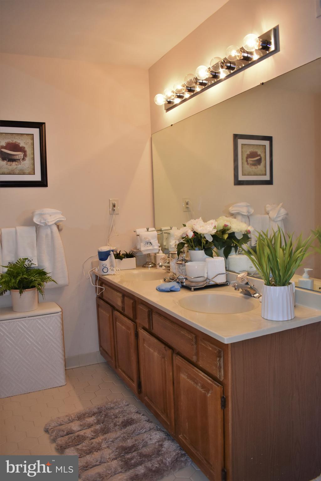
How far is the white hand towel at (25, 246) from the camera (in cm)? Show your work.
Opposite edges: (33, 226), (35, 265)
Physical span ≈ 28.6 cm
Span in pixels = √((35 - 33)² + (265 - 226)²) = 39 px
Focal length ≈ 360 px
Distance = focal length · physical span / span in pixels = 360 · 28.6 / 39 = 264.0 cm
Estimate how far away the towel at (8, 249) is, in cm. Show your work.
Opposite edges: (5, 228), (7, 265)
Physical span ≈ 27.0 cm
Span in pixels = √((7 - 5)² + (265 - 228)²) = 37 px
Distance = focal length · physical span / span in pixels = 360 · 27.0 / 37 = 262.7 cm
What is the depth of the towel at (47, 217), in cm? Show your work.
Opposite edges: (32, 220), (62, 214)
Physical span ≈ 22.9 cm
Span in pixels = √((62 - 32)² + (220 - 214)²) = 31 px
Distance = focal length · physical span / span in pixels = 360 · 22.9 / 31 = 265.9 cm
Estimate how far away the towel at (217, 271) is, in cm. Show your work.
Opposite edges: (216, 256), (216, 283)
Physical span ≈ 16.7 cm
Span in pixels = 283 - 256 = 27 px
Distance = focal length · physical span / span in pixels = 360 · 16.7 / 27 = 222.7 cm
